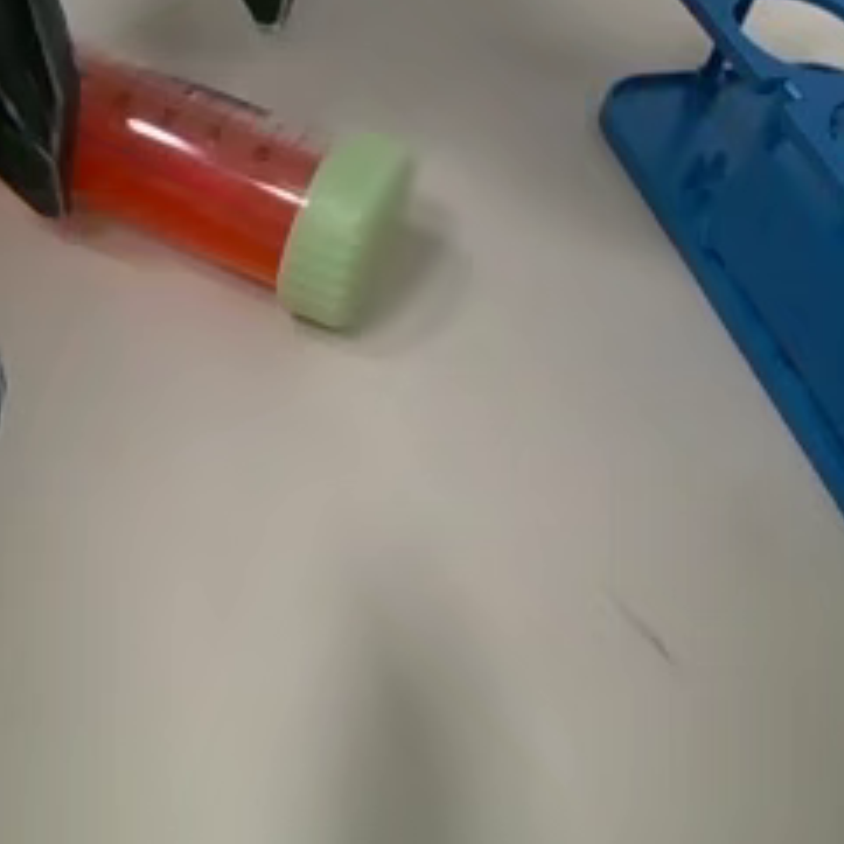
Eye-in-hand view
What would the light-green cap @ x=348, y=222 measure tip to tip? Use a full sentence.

The estimate for the length of the light-green cap @ x=348, y=222 is 33 mm.

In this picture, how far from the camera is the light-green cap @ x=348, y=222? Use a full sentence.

The image puts the light-green cap @ x=348, y=222 at a depth of 226 mm.

